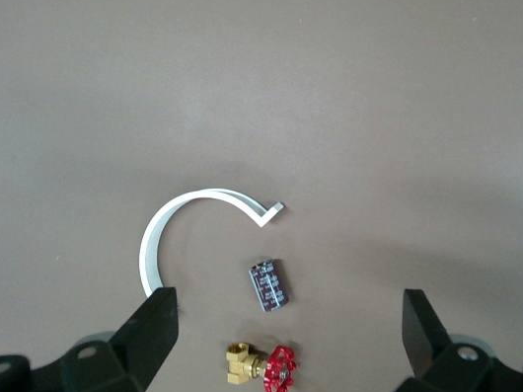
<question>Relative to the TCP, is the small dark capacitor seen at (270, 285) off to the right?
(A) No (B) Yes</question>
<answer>A</answer>
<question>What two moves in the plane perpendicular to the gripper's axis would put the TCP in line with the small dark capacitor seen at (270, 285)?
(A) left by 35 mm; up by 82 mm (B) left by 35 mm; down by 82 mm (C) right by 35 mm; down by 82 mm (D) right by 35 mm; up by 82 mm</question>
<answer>B</answer>
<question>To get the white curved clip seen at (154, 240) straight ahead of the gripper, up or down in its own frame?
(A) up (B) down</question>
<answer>B</answer>
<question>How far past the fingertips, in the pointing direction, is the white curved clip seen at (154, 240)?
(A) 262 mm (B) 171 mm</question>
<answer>A</answer>
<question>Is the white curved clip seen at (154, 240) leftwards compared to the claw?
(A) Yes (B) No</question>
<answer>A</answer>
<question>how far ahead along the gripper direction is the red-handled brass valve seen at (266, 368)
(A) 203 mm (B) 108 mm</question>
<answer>A</answer>
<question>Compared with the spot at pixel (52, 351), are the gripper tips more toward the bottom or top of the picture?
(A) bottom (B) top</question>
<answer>B</answer>
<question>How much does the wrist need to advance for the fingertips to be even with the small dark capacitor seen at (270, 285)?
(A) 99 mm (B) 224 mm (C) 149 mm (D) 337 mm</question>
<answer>B</answer>
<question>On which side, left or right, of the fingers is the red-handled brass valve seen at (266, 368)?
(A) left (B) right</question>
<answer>A</answer>
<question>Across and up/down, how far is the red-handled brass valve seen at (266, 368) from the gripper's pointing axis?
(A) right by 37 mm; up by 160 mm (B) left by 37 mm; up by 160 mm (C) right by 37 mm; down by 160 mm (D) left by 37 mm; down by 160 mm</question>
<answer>D</answer>
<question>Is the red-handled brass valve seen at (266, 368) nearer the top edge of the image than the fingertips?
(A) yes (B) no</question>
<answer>B</answer>
